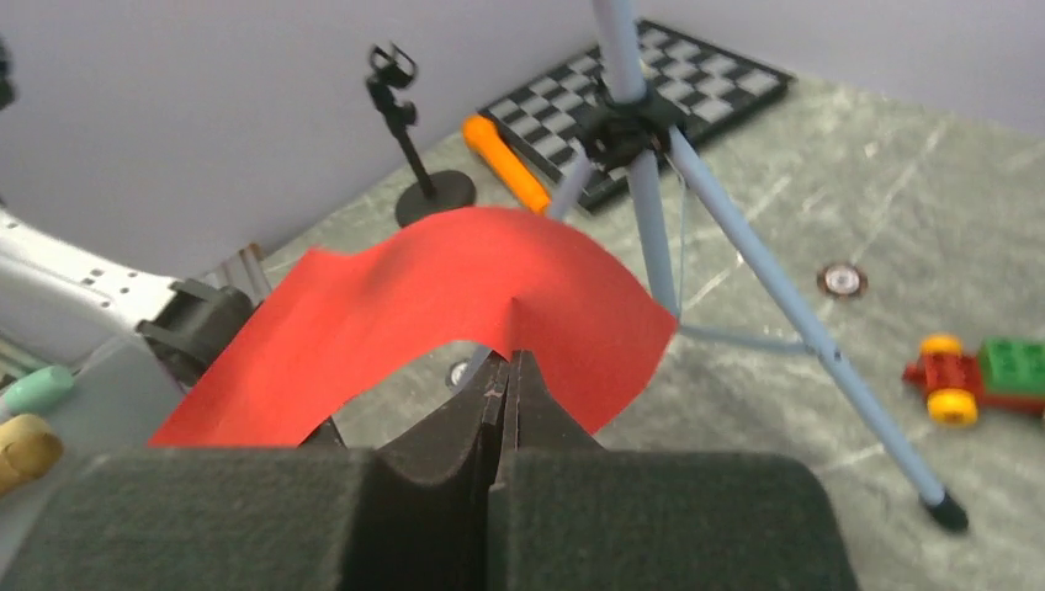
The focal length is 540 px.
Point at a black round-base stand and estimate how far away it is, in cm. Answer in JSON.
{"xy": [455, 187], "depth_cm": 71.7}
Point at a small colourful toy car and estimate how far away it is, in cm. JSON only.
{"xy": [992, 378], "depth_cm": 35.0}
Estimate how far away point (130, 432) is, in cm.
61.8
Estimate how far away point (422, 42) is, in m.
0.784
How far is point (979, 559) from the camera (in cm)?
32.6
